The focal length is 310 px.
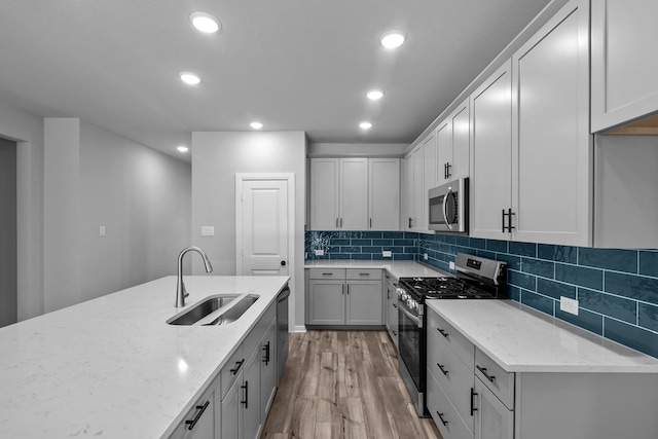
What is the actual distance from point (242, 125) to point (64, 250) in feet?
8.42

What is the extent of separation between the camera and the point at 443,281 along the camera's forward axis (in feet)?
9.10

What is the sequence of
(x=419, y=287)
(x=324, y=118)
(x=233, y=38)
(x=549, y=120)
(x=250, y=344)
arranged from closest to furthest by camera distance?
1. (x=549, y=120)
2. (x=250, y=344)
3. (x=233, y=38)
4. (x=419, y=287)
5. (x=324, y=118)

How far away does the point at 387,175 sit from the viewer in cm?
439

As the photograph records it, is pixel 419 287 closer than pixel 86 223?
Yes

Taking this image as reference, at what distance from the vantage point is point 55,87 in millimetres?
2783

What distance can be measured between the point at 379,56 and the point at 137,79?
6.60ft

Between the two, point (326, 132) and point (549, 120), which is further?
point (326, 132)

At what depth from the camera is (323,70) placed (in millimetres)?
2389

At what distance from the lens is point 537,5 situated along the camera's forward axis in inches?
66.2

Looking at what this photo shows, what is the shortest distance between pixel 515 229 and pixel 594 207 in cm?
52

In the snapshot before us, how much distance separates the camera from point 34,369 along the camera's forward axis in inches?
41.6

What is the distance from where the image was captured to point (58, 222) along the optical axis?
3.63 meters

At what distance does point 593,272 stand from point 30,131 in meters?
5.18

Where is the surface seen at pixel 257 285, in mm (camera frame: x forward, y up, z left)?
(2582, -552, 599)

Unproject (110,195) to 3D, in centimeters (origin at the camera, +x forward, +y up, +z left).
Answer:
(420, 32, 298)

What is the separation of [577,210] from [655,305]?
0.49 metres

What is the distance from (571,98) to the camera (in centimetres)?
125

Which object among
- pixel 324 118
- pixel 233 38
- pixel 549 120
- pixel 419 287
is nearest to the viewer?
pixel 549 120

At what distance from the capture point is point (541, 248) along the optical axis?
189 cm

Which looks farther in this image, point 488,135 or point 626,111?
point 488,135

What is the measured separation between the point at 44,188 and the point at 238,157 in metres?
2.23

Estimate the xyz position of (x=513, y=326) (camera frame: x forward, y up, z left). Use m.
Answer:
(1.61, -0.56, -0.96)
